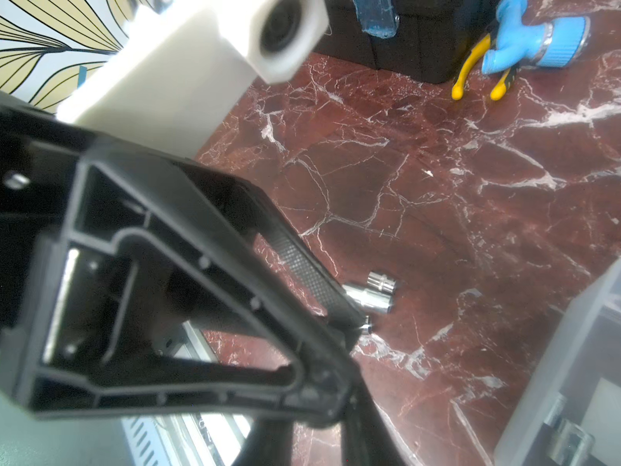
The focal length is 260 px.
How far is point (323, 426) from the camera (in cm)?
6.9
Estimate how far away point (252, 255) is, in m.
0.069
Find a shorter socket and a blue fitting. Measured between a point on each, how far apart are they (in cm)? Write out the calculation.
Shorter socket: pixel (380, 282), depth ≈ 25.3 cm
Blue fitting: pixel (548, 44), depth ≈ 24.7 cm
Gap across the image ≈ 26.3 cm
Depth gap = 25.3 − 24.7 = 0.6 cm
Distance = √(gap across the image² + depth gap²) = √(26.3² + 0.6²) = 26.3 cm
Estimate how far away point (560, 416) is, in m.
0.180
